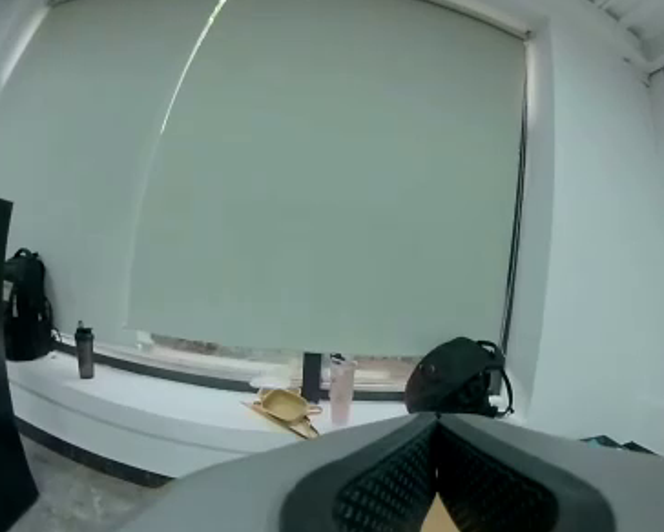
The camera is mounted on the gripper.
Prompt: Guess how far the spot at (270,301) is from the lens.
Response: Maybe 45.2 in.

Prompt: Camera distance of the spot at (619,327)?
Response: Maybe 33.1 in.

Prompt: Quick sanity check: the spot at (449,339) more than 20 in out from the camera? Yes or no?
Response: Yes.

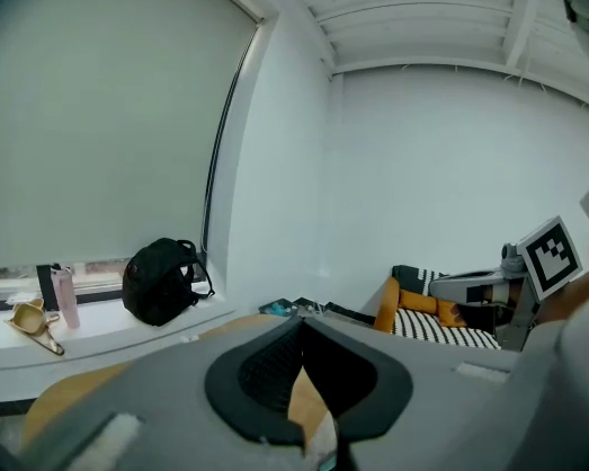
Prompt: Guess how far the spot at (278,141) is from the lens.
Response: Maybe 42.7 in.

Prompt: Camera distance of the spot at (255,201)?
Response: Maybe 40.0 in.

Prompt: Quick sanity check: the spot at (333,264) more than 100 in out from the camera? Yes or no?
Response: No.

